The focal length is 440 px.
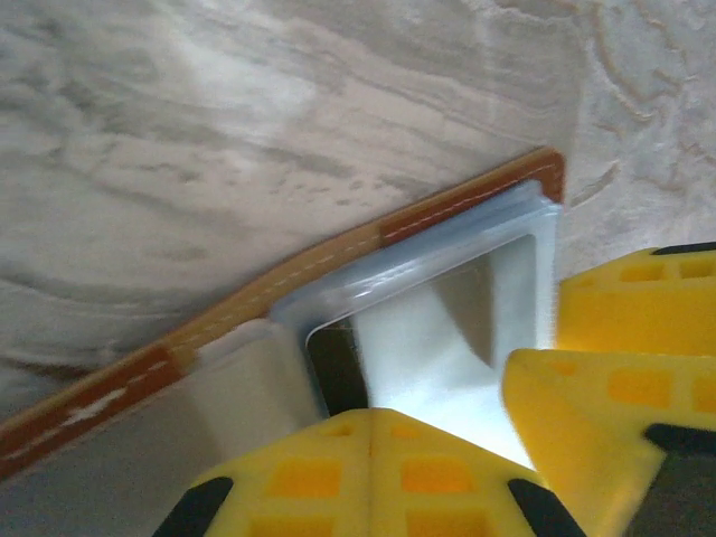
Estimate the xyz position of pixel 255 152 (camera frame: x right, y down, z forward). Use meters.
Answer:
(-0.017, -0.018, 0.070)

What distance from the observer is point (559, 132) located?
112 mm

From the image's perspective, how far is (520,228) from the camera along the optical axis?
0.318ft

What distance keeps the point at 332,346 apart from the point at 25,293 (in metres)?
0.05

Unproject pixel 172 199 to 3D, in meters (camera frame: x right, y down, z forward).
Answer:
(-0.028, -0.010, 0.065)

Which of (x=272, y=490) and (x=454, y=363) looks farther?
(x=454, y=363)

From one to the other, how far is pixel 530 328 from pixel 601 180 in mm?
53

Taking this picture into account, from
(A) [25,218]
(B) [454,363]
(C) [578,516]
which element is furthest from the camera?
(B) [454,363]

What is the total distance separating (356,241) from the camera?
86 mm

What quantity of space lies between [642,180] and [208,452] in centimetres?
15.5

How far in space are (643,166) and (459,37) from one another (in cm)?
9.7

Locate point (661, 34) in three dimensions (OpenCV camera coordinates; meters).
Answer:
(0.084, -0.066, 0.122)

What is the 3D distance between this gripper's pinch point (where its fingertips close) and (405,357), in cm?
1.9

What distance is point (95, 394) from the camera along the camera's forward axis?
6.6 centimetres

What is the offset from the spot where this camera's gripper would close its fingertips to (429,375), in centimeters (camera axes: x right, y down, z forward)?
(1.5, -0.8, 1.7)

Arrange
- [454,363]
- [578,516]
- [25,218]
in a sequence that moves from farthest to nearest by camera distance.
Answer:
[454,363] → [578,516] → [25,218]

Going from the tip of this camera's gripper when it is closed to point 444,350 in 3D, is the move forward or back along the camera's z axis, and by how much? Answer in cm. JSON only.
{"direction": "forward", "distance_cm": 1.7}

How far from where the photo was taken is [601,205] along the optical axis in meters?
0.14

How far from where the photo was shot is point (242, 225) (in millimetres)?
73

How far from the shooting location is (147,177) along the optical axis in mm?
62

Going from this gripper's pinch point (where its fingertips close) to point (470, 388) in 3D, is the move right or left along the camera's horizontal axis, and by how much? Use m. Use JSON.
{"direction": "right", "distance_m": 0.028}

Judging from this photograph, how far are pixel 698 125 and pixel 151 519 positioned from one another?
20.4 centimetres

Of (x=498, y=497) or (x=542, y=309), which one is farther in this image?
(x=542, y=309)

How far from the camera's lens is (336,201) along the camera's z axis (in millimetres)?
82

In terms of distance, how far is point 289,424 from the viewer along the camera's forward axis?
86 mm

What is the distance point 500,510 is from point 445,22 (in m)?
0.08

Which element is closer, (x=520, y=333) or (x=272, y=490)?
(x=272, y=490)
